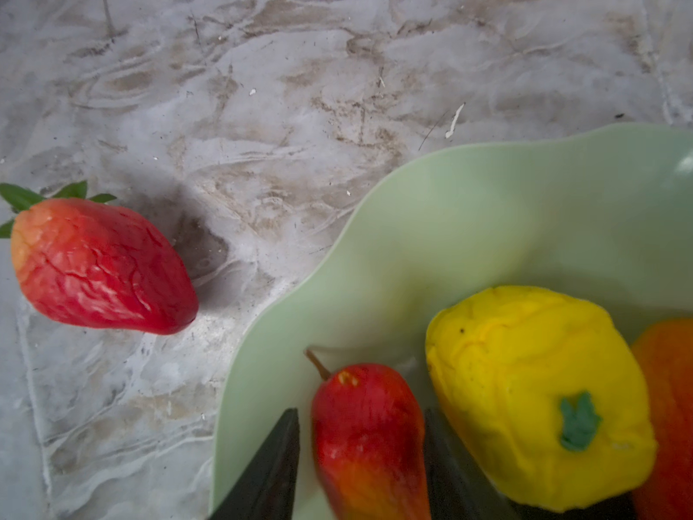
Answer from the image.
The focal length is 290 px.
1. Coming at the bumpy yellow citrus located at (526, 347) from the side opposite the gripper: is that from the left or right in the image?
Right
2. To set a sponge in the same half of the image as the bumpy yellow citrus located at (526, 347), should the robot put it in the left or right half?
Right
